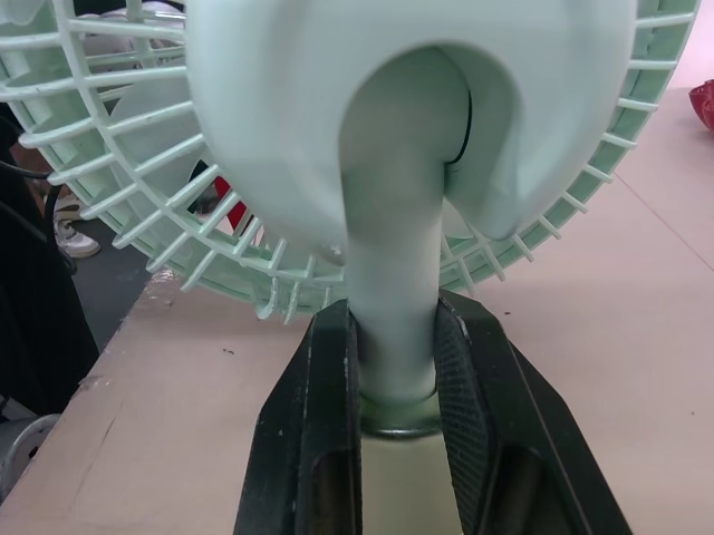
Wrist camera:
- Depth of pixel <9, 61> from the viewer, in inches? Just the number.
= 2.9
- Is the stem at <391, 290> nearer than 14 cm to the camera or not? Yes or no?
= yes
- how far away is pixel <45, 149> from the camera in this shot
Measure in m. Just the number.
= 0.082
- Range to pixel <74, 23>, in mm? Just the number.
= 71
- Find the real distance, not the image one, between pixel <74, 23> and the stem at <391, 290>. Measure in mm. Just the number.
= 69
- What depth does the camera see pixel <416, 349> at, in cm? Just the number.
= 8.6
